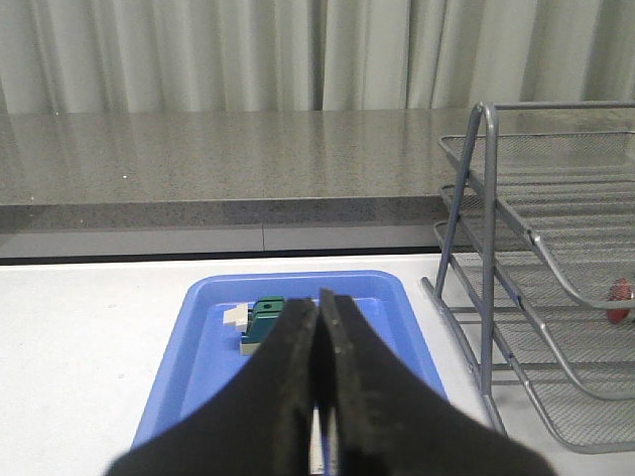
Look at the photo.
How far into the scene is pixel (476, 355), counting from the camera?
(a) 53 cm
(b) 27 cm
(a) 53 cm
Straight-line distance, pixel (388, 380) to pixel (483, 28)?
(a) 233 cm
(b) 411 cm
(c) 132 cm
(c) 132 cm
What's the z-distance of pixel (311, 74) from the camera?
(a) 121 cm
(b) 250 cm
(a) 121 cm
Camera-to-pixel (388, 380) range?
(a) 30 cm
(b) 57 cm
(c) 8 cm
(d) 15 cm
(c) 8 cm
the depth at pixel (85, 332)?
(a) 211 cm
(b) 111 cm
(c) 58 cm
(c) 58 cm
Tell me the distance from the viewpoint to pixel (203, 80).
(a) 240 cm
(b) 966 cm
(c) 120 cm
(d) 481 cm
(c) 120 cm
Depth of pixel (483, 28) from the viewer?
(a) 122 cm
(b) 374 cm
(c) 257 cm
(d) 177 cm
(a) 122 cm
